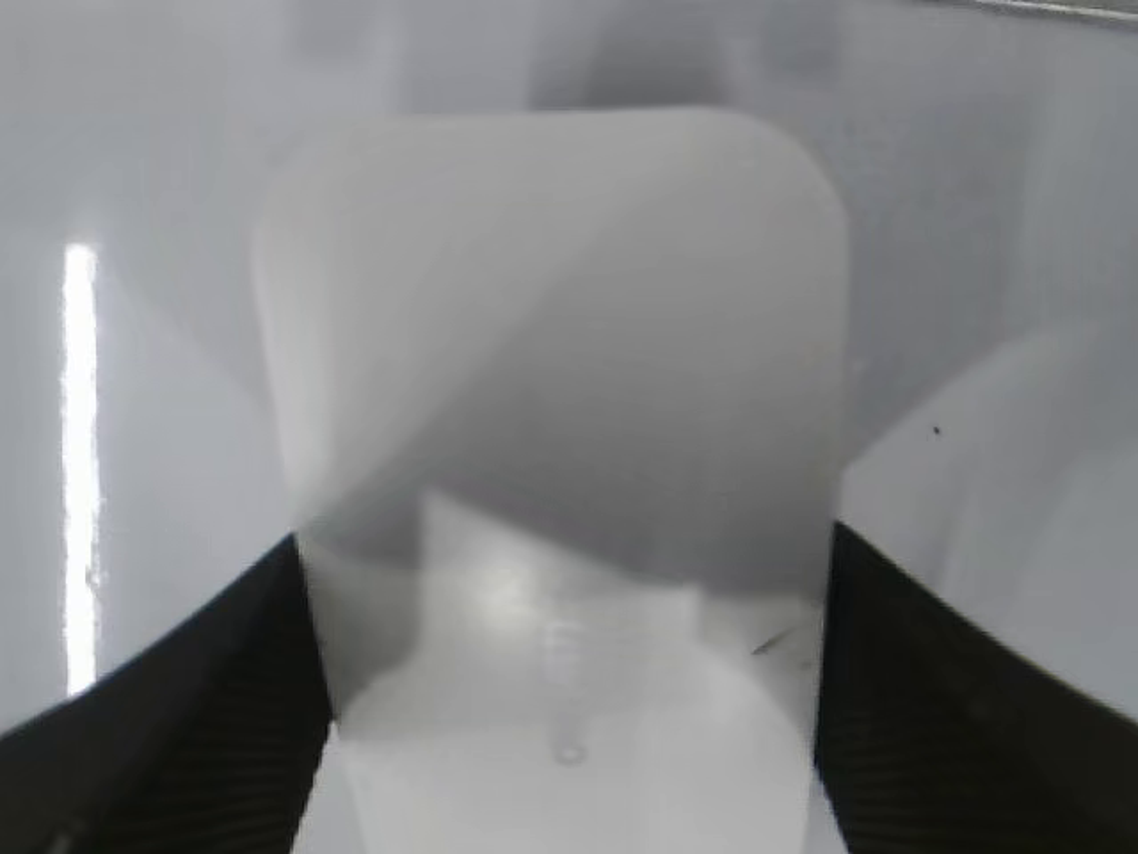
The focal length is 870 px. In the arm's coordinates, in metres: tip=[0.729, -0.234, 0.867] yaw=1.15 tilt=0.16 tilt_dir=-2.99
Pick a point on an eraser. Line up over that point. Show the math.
Eraser: at (553, 410)
Spot straight below the gripper: (564, 577)
Error right in the picture ~ 0.000 m
Error up in the picture ~ 0.031 m
Picture right, in the arm's axes = (cos(yaw), sin(yaw)) = (cos(1.15), sin(1.15)) = (0.408, 0.913)
Picture up, in the arm's axes = (-sin(yaw), cos(yaw)) = (-0.913, 0.408)
Move = error right * picture right + error up * picture up = 0.000 * (0.408, 0.913) + 0.031 * (-0.913, 0.408) = (-0.028, 0.013) m
New position = tip + move = (0.729, -0.234) + (-0.028, 0.013) = (0.701, -0.221) m
Distance to move = sqrt((-0.028)**2 + 0.013**2) = 0.031 m
Lined up to begin with (within 0.02 m)? 0.031 >= 0.02, so no
